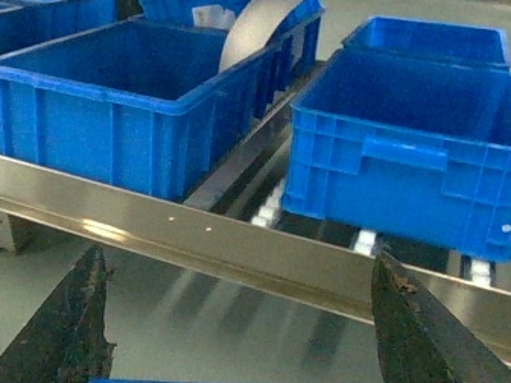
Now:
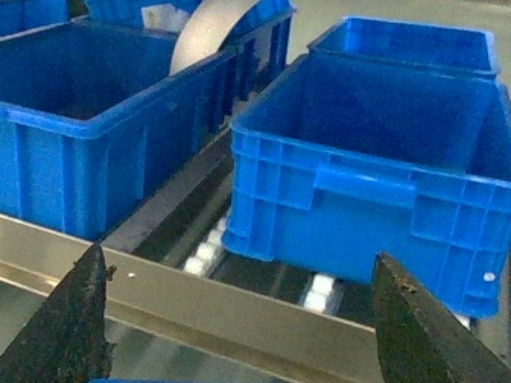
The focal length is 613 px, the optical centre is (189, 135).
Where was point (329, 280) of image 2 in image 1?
[371, 234]
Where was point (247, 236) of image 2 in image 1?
[303, 198]
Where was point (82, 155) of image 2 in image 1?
[169, 129]
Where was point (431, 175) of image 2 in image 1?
[459, 143]
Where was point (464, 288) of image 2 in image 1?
[486, 236]
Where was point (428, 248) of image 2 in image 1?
[456, 204]
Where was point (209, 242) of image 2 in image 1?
[267, 205]
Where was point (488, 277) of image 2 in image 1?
[506, 228]
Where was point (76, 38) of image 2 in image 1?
[136, 34]
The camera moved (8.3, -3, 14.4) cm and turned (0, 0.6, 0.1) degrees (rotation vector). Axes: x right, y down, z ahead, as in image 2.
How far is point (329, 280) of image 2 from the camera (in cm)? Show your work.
Match in image 1: (371, 234)
Lens distortion: small
With the camera's turn undone = (371, 234) rotated by (0, -0.6, -0.1) degrees = (364, 233)
Parallax in y = 233 - 280 = -47 px
Pixels from centre = 233 - 135 = 98 px
Depth = (focal length · move down - pixels from centre · move ahead) / parallax = (613 · (-3) - 98 · 14.4) / (-47) = (-1839 - 1411.2) / (-47) = -3250.2 / (-47) = 69.2 cm
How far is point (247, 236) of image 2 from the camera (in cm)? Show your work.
Match in image 1: (303, 198)
Lens distortion: small
With the camera's turn undone = (303, 198) rotated by (0, -0.6, -0.1) degrees = (296, 198)
Parallax in x = 296 - 247 = 49 px
Pixels from centre = 296 - 189 = 107 px
Depth = (focal length · move right - pixels from centre · move ahead) / parallax = (613 · 8.3 - 107 · 14.4) / 49 = (5087.9 - 1540.8) / 49 = 3547.1 / 49 = 72.4 cm
